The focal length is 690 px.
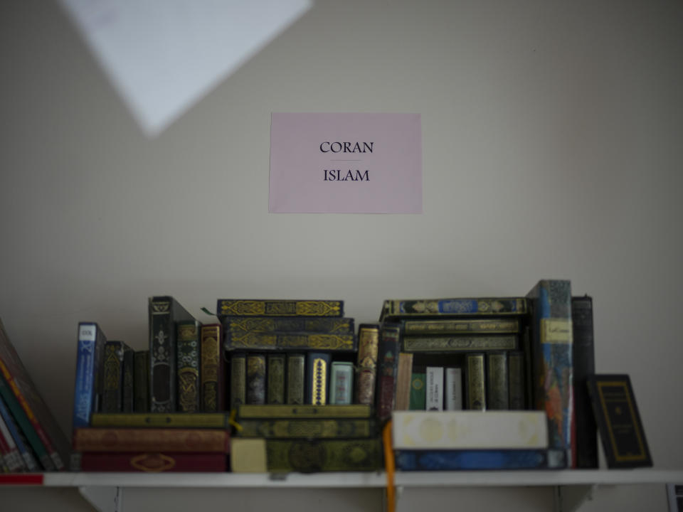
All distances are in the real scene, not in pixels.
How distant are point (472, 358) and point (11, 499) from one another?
3.20 feet

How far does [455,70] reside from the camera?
62.7 inches

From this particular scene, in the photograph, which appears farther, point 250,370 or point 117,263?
point 117,263

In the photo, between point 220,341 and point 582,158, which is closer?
point 220,341

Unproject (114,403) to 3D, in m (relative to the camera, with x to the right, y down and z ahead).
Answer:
(-0.40, 0.26, 1.21)

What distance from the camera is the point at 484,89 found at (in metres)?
1.58

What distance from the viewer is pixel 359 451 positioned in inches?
43.5

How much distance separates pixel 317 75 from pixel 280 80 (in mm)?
87

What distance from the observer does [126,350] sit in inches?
48.8

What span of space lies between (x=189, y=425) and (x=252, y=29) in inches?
38.0

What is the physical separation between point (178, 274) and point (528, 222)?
2.53 feet

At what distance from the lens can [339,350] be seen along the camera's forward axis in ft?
3.98

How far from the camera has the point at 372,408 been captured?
1.15 m

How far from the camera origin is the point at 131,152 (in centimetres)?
156

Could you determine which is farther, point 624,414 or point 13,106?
point 13,106

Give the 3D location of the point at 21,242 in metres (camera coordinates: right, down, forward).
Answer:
(-0.70, -0.03, 1.51)

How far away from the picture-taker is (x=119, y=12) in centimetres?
163

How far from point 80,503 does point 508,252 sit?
40.5 inches

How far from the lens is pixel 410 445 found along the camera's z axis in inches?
42.4

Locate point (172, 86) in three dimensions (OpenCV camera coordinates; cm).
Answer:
(-39, -40, 160)

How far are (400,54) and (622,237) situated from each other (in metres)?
0.65
